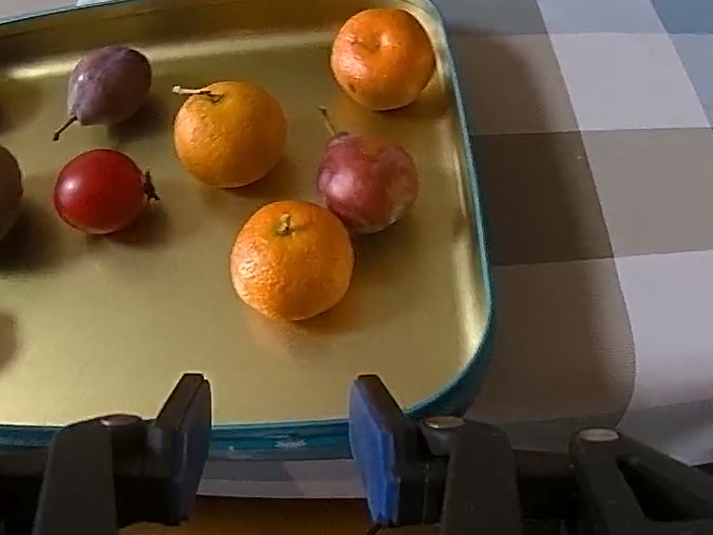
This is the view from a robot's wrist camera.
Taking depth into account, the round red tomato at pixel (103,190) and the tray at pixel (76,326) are 53 mm apart.
